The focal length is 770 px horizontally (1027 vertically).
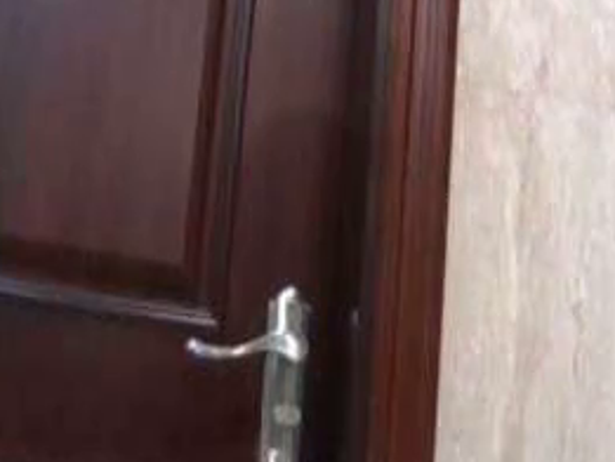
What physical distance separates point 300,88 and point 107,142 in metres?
0.206

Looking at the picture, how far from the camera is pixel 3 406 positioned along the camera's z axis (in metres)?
0.715

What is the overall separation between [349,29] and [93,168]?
0.296 m

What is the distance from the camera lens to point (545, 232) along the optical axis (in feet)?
2.475

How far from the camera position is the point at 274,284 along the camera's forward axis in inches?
31.00

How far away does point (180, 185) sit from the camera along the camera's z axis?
0.780 metres

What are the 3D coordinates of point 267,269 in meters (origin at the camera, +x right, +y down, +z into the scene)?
(-0.039, 0.031, 0.787)

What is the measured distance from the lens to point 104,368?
0.739 m

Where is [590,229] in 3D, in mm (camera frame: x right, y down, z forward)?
(285, 0, 766)

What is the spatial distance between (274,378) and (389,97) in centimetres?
23.4

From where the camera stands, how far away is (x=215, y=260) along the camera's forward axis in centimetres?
77.7

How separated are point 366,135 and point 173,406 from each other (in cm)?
27.8

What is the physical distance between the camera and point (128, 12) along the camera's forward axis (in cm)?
79.1

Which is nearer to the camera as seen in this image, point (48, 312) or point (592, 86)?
point (48, 312)

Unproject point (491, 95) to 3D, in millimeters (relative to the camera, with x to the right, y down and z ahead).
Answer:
(184, -100, 762)

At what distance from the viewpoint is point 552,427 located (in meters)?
0.729

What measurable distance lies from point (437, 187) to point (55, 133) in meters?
0.376

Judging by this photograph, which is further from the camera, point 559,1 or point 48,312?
point 559,1

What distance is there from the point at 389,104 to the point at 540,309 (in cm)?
20.9

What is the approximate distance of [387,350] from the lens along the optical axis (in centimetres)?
68.8
